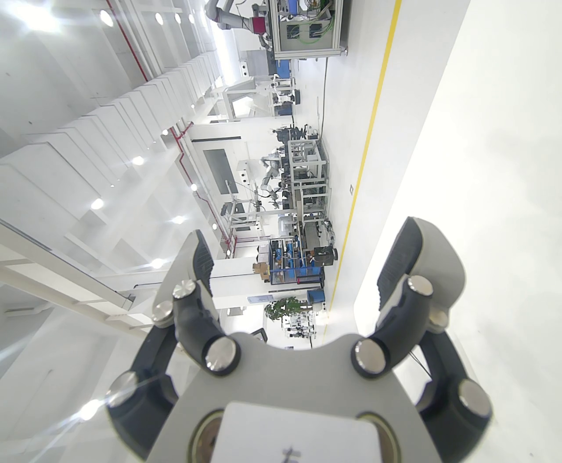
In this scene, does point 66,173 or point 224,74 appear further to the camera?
point 224,74

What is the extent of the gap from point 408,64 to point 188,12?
7241 mm

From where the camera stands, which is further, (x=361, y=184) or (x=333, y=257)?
(x=333, y=257)

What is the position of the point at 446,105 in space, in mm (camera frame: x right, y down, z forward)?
(206, -154, 272)

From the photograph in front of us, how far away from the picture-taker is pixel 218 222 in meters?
7.668

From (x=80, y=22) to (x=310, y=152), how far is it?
5030mm

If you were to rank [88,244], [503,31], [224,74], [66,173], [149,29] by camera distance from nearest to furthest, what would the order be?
[503,31] < [66,173] < [88,244] < [149,29] < [224,74]

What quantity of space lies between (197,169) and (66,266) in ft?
13.983

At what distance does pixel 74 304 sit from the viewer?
4203 millimetres

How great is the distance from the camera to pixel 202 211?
739.2 centimetres

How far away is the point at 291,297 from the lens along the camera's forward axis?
6004 mm

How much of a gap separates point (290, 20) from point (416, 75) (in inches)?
76.46

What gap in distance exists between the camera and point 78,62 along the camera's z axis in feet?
12.174

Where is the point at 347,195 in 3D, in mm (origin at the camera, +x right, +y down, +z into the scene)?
(762, -325, 3045)

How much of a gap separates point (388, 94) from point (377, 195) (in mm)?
898

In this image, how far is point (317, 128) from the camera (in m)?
4.876

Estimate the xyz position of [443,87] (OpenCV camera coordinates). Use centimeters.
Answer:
(20.4, -18.2, 27.5)

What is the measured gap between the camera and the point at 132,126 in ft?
13.142

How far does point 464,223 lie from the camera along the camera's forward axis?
26.0 cm

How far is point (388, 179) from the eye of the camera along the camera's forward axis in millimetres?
1745

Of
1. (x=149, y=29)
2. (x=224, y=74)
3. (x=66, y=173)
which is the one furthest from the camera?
(x=224, y=74)

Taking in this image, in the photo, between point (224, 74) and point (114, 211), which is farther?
point (224, 74)

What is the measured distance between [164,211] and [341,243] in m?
5.349
